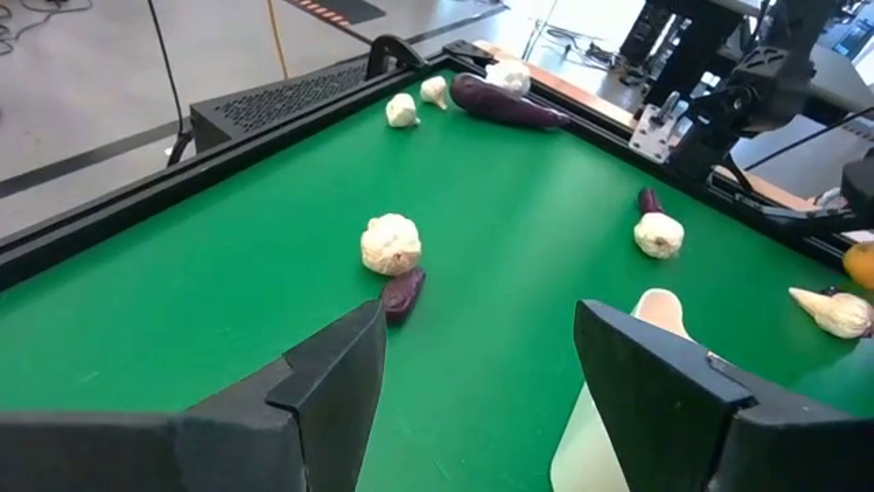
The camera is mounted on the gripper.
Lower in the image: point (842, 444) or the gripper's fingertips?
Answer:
point (842, 444)
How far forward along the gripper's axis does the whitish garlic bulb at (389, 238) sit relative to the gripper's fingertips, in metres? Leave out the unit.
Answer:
0.209
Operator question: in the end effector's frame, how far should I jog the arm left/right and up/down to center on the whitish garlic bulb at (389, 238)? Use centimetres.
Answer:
left by 4.8 / down by 4.7
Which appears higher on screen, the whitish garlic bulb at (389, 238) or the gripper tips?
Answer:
the whitish garlic bulb at (389, 238)
